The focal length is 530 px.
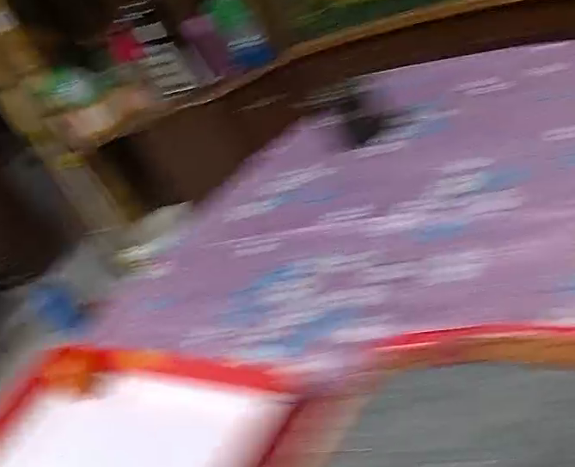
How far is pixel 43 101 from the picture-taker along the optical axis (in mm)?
2049

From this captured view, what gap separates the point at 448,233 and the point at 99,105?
189.0cm

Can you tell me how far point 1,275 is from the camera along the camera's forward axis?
153.32 inches

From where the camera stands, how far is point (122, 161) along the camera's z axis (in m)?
2.202

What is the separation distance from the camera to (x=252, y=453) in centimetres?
21.8

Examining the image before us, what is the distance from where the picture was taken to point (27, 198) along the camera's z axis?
3.655 meters

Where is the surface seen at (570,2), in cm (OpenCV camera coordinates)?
(61.3, -56.5, 100.0)

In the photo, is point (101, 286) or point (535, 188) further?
point (101, 286)

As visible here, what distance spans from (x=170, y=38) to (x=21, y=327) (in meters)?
2.155

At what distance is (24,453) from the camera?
32.7cm

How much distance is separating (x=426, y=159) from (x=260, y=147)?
47.41 inches

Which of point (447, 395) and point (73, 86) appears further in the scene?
point (73, 86)

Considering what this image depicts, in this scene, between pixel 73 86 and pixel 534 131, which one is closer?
pixel 534 131

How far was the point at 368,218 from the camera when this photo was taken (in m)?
0.395

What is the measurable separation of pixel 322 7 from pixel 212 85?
1.405 feet

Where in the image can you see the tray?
(6, 409)

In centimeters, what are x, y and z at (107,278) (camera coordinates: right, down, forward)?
(-97.0, 21.1, 275.2)

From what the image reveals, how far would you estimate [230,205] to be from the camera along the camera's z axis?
1.789 ft
